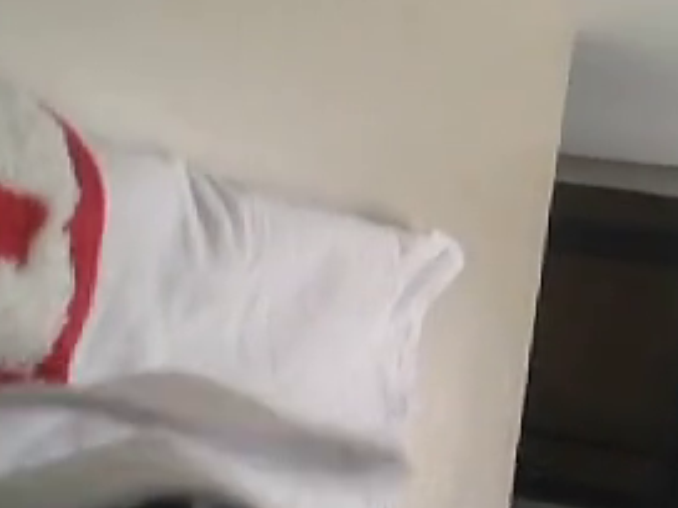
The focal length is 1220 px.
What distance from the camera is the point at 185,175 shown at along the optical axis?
0.34 metres

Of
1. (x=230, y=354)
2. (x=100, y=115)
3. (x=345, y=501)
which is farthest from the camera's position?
(x=345, y=501)

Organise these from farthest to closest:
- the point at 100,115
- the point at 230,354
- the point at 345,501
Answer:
1. the point at 345,501
2. the point at 230,354
3. the point at 100,115

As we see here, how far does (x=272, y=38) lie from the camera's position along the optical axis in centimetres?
40.8

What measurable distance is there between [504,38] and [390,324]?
0.963 feet

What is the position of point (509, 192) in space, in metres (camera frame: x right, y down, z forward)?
(0.119, -0.043, 0.848)

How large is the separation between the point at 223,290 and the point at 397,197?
0.23 metres

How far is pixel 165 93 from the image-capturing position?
33.9 cm

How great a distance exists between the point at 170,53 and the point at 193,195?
40mm

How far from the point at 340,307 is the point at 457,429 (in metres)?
0.33

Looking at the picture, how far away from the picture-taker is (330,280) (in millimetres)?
452

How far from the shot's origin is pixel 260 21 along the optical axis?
1.305ft

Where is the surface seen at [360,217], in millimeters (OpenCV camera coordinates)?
(9, -15, 523)

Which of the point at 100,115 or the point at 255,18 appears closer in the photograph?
the point at 100,115

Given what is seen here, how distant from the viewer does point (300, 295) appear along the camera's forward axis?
1.393 feet

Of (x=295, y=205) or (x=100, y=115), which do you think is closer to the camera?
(x=100, y=115)

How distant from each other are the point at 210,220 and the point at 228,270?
0.02 meters

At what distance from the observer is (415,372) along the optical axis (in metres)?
0.64

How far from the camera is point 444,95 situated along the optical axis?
63.6 cm

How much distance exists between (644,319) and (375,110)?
10.553 feet

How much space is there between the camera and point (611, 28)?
39.47 inches

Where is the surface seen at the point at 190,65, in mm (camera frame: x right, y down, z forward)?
(-42, -54, 352)
